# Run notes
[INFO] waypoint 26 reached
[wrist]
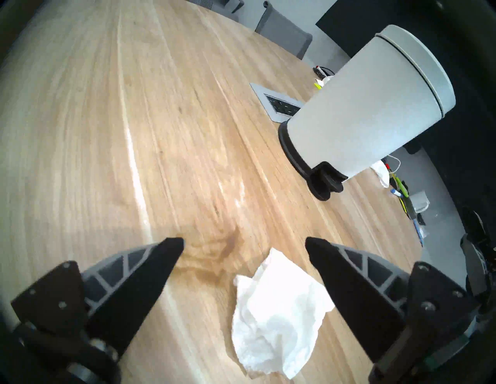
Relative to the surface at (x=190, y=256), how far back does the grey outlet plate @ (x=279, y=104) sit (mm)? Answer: Approximately 285 mm.
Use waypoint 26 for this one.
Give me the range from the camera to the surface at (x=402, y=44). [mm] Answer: Depth: 185 mm.
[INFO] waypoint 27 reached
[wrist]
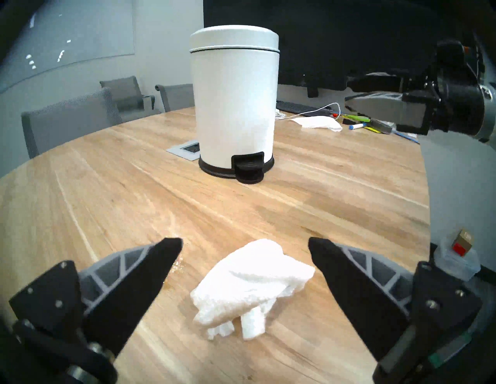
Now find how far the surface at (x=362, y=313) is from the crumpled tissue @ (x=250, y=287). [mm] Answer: Approximately 107 mm.
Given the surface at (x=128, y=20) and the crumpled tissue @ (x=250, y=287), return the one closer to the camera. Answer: Pretty sure it's the crumpled tissue @ (x=250, y=287).
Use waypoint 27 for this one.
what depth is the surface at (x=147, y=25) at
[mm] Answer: The surface at (x=147, y=25) sits about 1671 mm away.
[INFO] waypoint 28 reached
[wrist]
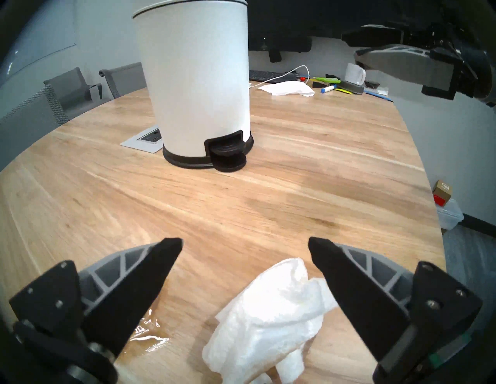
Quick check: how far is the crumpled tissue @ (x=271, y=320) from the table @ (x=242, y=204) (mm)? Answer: It's about 159 mm.
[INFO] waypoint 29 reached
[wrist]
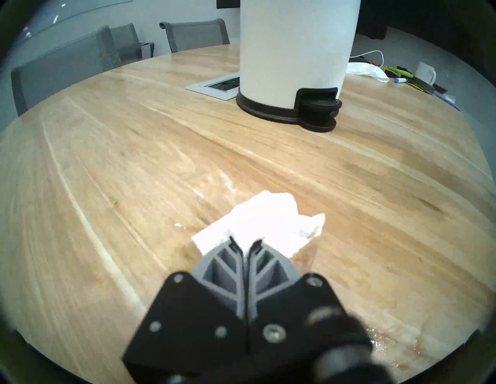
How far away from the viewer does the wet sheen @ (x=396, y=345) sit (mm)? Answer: It's 86 mm away.
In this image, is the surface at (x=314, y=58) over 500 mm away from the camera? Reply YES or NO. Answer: NO
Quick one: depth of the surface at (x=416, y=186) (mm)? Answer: It's roughly 187 mm from the lens.
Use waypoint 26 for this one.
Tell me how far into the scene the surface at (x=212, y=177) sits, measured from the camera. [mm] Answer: Roughly 220 mm from the viewpoint.
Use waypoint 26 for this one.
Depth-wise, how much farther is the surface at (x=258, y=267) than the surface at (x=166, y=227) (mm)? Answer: 34 mm.
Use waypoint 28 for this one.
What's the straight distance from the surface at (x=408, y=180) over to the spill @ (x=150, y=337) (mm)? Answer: roughly 412 mm
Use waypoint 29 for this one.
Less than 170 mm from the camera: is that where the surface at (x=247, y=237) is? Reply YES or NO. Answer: YES
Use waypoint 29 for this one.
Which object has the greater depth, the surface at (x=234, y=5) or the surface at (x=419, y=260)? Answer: The surface at (x=234, y=5), I'd say.
